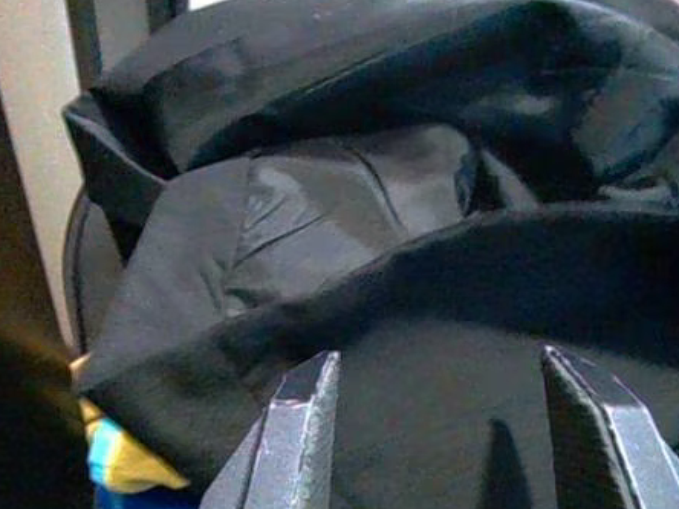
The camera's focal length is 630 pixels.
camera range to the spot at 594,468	8.0 cm
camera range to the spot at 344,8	21.2 cm
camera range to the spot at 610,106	17.0 cm
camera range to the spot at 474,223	12.5 cm
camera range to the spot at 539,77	18.2 cm
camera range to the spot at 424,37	18.7 cm
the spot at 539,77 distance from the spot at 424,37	3.6 cm
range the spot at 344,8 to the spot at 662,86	10.4 cm
